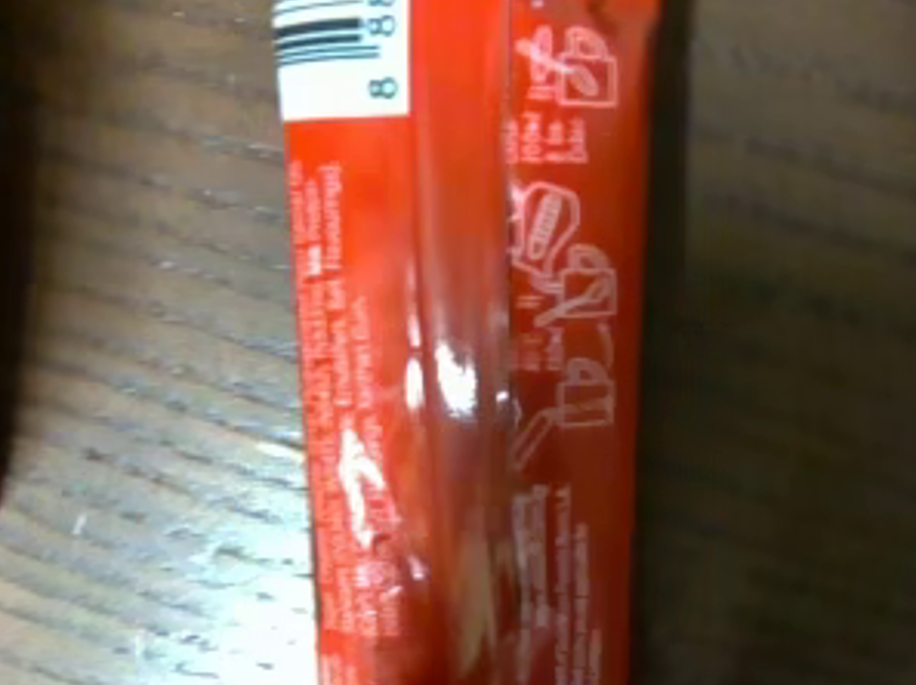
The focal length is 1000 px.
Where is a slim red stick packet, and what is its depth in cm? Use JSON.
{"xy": [464, 44], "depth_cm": 7.7}
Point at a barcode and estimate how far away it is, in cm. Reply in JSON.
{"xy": [362, 4], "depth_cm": 7.8}
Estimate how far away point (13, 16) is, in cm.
8.9
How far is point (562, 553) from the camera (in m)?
0.09
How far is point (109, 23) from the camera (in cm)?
8.7
